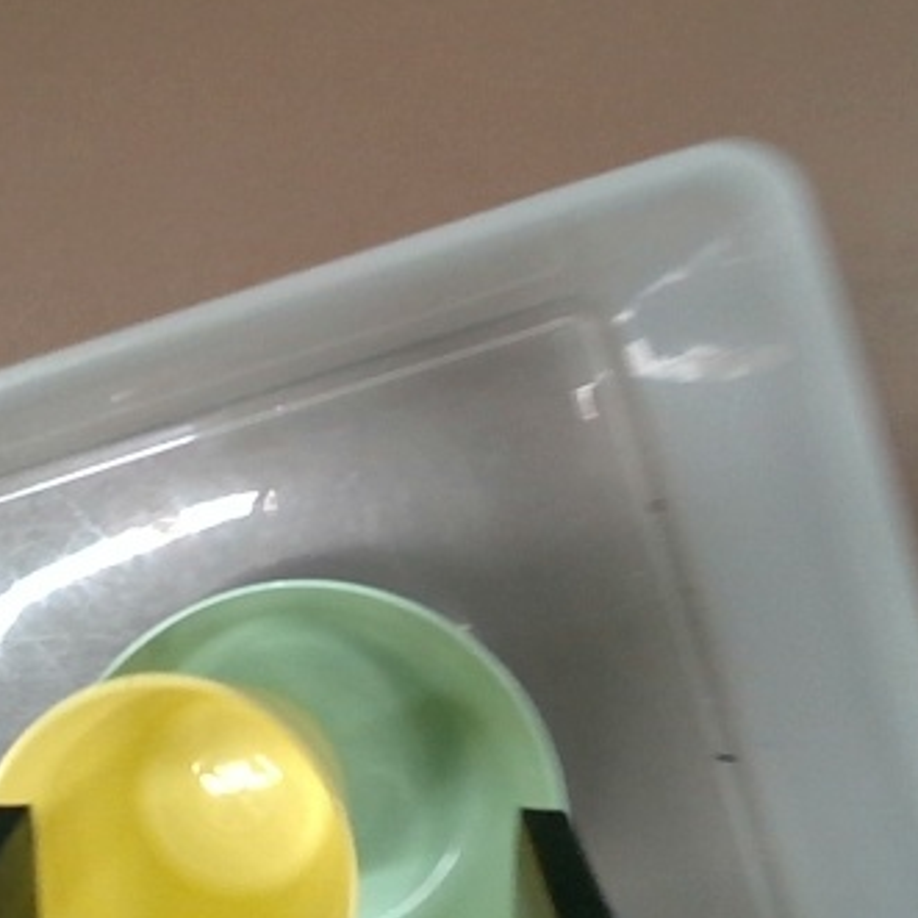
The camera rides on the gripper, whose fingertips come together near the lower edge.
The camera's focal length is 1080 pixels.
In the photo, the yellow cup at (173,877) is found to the left of the gripper.
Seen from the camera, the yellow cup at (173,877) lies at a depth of two hundred eighty-two millimetres.
